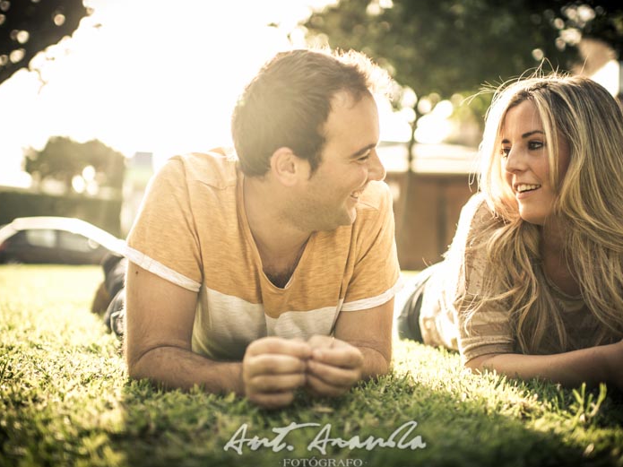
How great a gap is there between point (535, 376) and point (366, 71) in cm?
176

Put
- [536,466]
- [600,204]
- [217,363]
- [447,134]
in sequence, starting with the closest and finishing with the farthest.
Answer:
[536,466] < [217,363] < [600,204] < [447,134]

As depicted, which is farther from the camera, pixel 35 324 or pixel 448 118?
pixel 448 118

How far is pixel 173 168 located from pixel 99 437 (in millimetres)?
1312

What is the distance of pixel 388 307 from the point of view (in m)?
2.75

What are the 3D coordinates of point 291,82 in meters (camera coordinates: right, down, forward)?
(-0.10, -0.77, 2.60)

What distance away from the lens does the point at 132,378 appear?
8.08ft

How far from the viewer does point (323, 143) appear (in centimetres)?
255

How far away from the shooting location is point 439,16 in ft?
44.0

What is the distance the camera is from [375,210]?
2.79 metres

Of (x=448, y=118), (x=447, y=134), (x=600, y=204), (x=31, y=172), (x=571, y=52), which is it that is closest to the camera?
(x=600, y=204)

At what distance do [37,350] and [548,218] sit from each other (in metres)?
3.29

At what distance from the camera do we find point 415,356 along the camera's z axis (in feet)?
11.7

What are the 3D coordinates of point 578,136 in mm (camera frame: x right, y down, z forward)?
(1428, -518, 2713)

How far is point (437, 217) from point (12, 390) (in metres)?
20.6

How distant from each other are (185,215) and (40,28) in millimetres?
12170

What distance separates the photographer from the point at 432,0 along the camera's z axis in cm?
1338

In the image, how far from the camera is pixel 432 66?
561 inches

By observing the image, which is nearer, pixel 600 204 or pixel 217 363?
pixel 217 363

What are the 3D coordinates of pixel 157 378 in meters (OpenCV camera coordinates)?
(-0.68, 0.64, 2.30)

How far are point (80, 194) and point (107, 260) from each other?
70.0 ft

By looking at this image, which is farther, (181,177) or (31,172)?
(31,172)

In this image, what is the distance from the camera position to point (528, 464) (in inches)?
64.3
